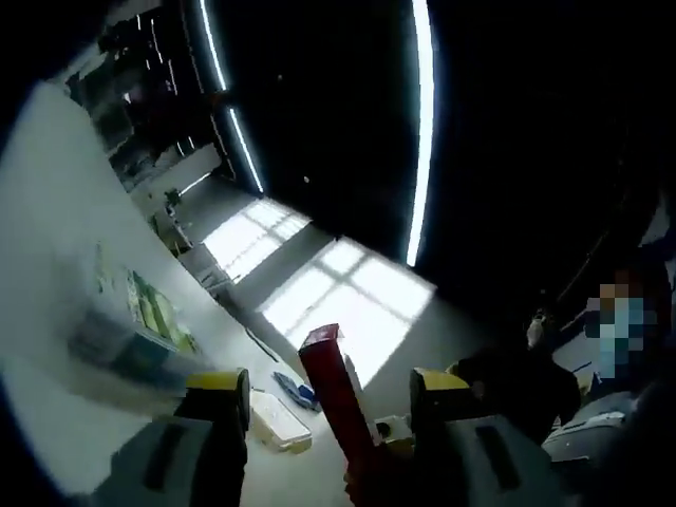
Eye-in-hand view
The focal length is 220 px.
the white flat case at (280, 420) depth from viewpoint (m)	0.4
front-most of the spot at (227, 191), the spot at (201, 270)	spot at (201, 270)
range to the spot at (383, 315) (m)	2.7
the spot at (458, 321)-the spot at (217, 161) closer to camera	spot at (458, 321)
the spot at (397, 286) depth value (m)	3.0
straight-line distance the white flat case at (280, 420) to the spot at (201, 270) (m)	3.1
